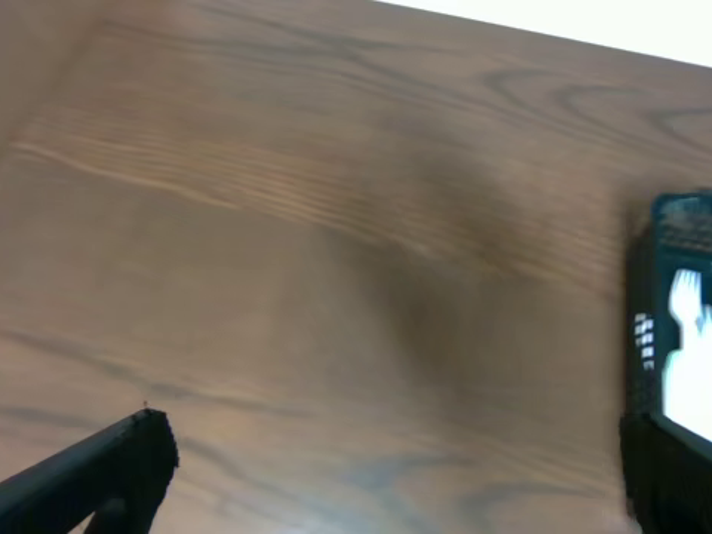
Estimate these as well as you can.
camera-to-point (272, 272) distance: 49.3 centimeters
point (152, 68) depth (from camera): 61.0 centimeters
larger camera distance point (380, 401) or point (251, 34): point (251, 34)
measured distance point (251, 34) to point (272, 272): 33.3 centimeters
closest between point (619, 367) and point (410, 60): point (619, 367)
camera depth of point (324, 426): 43.2 centimeters
